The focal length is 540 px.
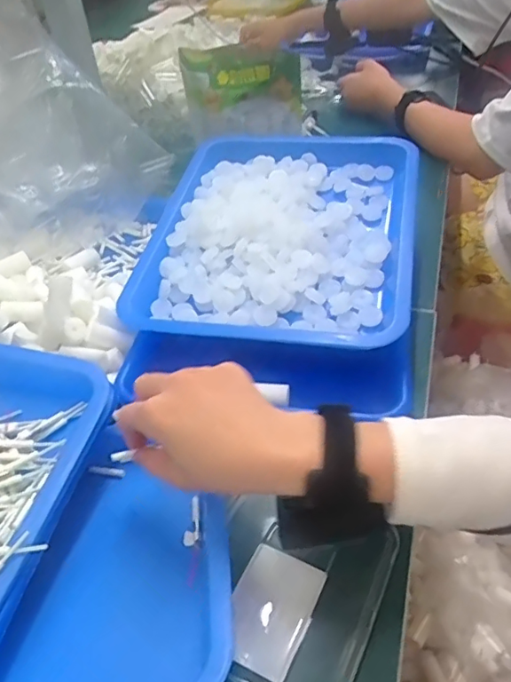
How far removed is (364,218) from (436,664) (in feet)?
1.71

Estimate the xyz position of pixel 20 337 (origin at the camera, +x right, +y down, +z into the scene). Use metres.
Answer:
(-0.208, -0.003, 0.483)

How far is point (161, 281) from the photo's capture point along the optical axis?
0.54m

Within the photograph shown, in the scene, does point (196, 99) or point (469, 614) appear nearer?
point (469, 614)

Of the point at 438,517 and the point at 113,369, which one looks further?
the point at 113,369

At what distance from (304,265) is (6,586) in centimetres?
35.3

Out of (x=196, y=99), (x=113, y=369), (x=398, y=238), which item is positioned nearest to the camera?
(x=113, y=369)

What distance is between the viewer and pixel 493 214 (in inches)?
39.59

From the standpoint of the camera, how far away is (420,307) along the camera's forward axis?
558mm

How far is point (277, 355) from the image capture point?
47.0 centimetres

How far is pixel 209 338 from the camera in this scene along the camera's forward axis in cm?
47.3

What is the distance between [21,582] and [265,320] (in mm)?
276

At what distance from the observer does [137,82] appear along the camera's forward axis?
3.390 ft

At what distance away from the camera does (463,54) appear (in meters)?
1.09

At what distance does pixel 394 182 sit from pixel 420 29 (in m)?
0.76

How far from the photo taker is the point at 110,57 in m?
1.15

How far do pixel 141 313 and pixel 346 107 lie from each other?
2.272ft

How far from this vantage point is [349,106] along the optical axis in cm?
99.0

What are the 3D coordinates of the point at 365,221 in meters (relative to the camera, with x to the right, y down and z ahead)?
(0.118, -0.127, 0.581)

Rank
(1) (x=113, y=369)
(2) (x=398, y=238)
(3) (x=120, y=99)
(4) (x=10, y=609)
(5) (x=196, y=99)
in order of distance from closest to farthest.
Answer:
1. (4) (x=10, y=609)
2. (1) (x=113, y=369)
3. (2) (x=398, y=238)
4. (5) (x=196, y=99)
5. (3) (x=120, y=99)

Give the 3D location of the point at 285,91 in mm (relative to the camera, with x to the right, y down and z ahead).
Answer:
(39, -328, 717)

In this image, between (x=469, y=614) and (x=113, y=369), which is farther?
(x=469, y=614)

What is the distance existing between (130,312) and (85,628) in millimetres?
264
